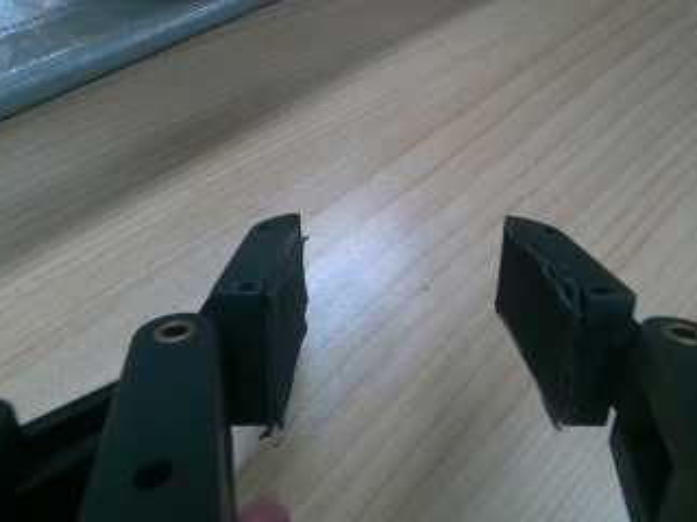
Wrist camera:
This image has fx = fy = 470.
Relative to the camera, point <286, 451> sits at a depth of 11.2 cm.
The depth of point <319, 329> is 12.5 cm.
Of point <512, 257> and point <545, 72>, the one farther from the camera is point <545, 72>.
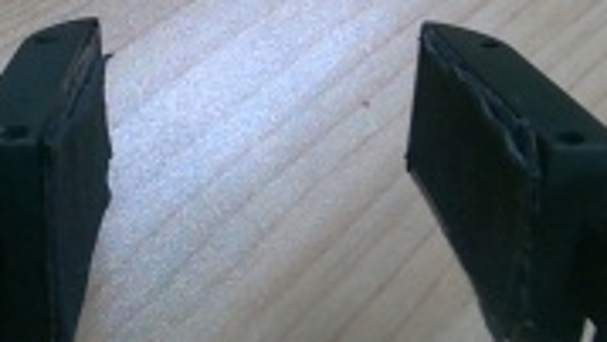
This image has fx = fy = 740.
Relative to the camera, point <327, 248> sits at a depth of 13.4 cm.
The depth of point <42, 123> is 7.5 cm.
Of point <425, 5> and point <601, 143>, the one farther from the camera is point <425, 5>.
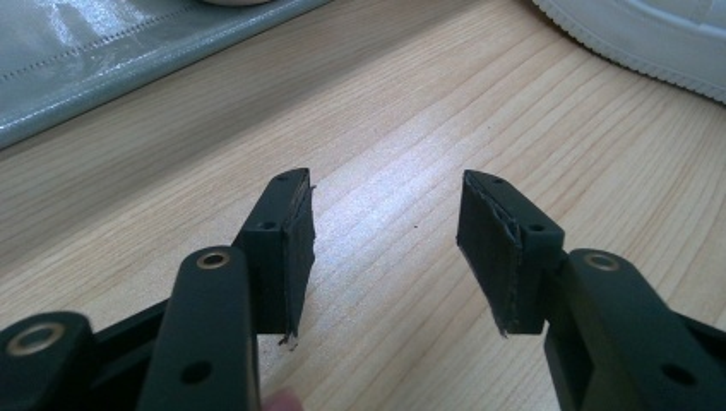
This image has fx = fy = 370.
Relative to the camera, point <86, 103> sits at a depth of 14.1 cm.
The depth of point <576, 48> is 20.3 cm.
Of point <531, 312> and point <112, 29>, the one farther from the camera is point <112, 29>.
